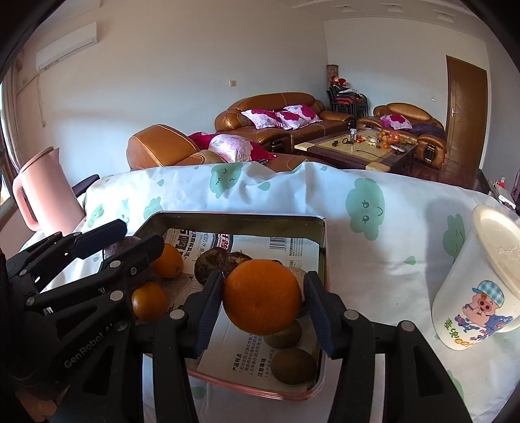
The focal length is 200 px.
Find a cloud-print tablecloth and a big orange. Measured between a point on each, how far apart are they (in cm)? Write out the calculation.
Cloud-print tablecloth: pixel (383, 247), depth: about 18.1 cm
Big orange: pixel (262, 297), depth: about 9.0 cm
Gap in the image plane: about 12.8 cm
Depth gap = 18.1 - 9.0 = 9.1 cm
Distance = sqrt(gap in the image plane^2 + depth gap^2) = sqrt(12.8^2 + 9.1^2) = 15.7 cm
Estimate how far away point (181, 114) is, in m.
2.08
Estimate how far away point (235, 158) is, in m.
1.25
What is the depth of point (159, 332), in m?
0.06
